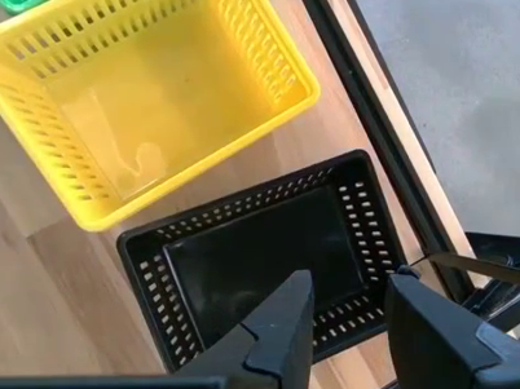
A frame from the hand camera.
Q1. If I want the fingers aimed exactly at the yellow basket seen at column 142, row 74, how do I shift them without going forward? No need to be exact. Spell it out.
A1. Thirteen centimetres to the left / five centimetres up.

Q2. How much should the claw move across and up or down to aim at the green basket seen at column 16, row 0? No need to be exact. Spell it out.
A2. Nineteen centimetres to the left / nine centimetres up.

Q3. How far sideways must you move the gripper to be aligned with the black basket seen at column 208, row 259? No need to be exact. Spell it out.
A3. Nine centimetres to the left.

